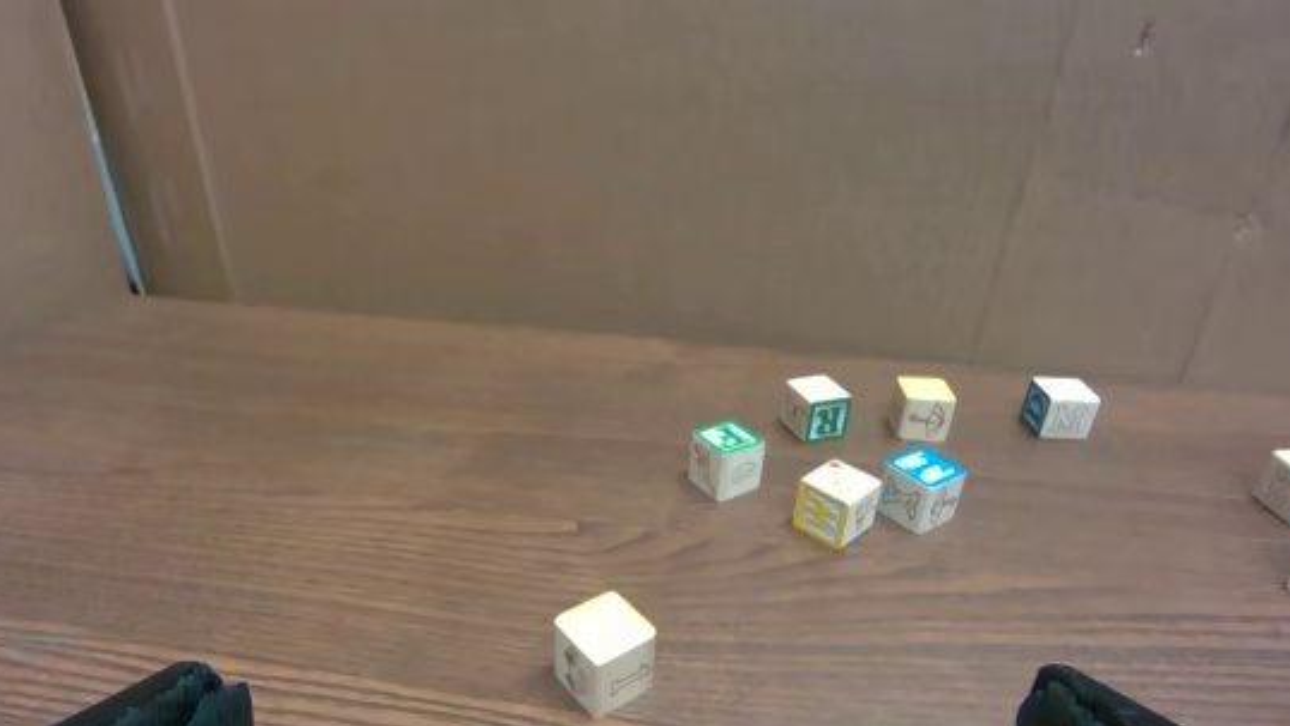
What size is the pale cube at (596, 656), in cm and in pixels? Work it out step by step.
Physical size ≈ 4.4 cm
Edge pixels: (557, 676), (653, 628)
Apparent size = √((653 - 557)² + (676 - 628)²) = 107 px
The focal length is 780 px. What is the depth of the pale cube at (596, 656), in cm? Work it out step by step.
Distance from the camera = focal length × physical size / apparent size = 780 × 4.4 / 107 = 32.1 cm
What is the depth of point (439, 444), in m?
0.475
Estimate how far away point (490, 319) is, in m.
0.668
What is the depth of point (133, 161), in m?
0.667
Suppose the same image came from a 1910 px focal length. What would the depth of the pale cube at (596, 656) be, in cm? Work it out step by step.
Distance from the camera = focal length × physical size / apparent size = 1910 × 4.4 / 107 = 78.5 cm
